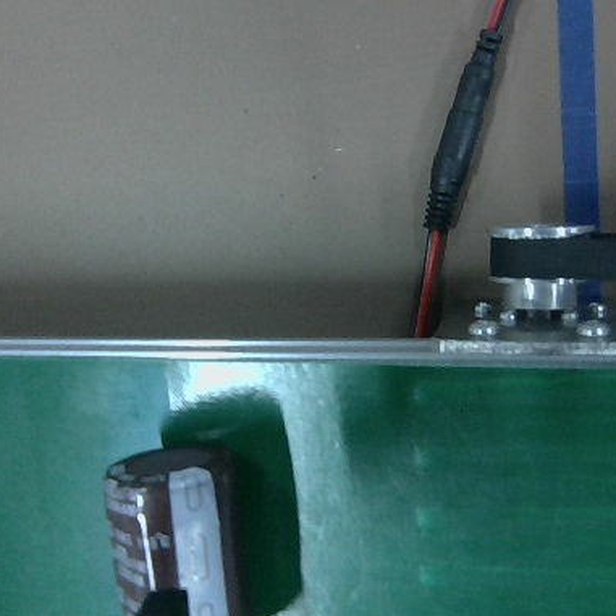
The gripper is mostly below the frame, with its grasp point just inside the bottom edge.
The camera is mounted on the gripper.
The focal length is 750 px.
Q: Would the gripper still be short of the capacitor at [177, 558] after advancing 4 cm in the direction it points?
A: no
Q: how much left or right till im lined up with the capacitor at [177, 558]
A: 5.6 cm left
